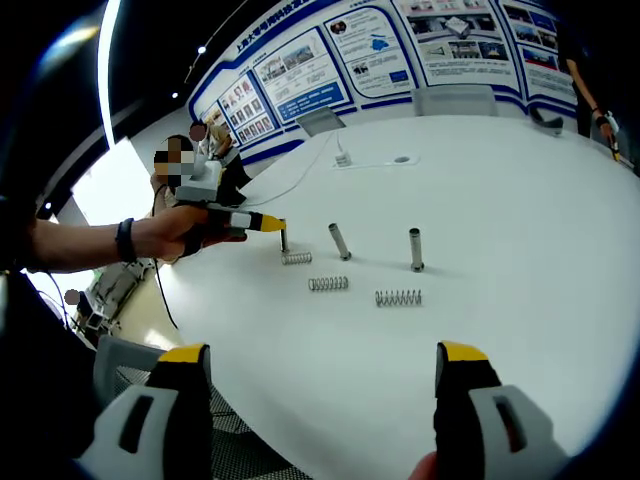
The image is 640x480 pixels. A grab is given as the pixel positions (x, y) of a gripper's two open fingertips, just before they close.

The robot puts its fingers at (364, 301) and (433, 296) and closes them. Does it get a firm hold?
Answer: Yes

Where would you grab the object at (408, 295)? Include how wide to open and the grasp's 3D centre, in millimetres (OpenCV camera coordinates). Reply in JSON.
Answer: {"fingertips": [[368, 298], [430, 295]], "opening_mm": 72, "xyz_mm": [83, 55, 219]}

